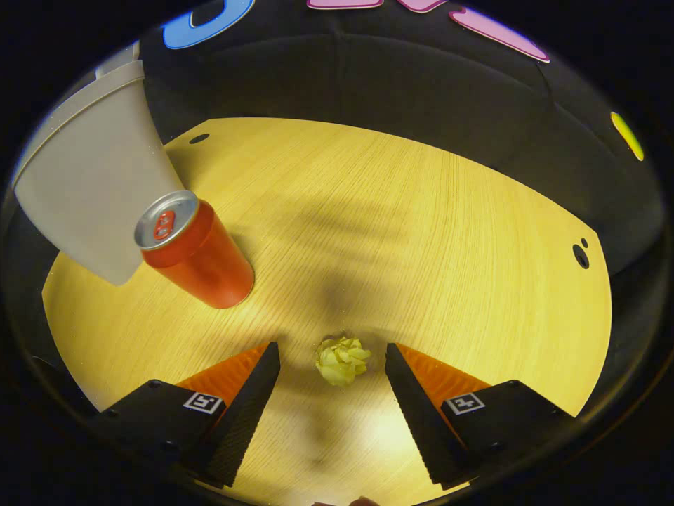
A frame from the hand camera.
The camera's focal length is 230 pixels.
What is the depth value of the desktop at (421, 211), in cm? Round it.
I'd say 25cm.
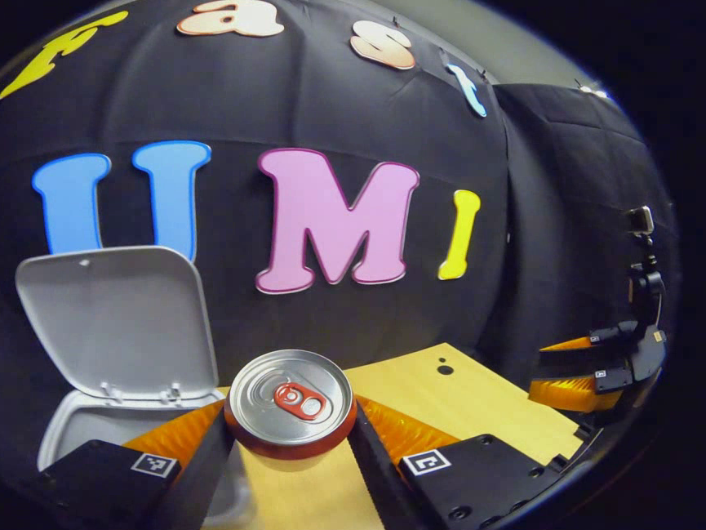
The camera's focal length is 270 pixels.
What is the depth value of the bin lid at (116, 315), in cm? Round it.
I'd say 16cm.
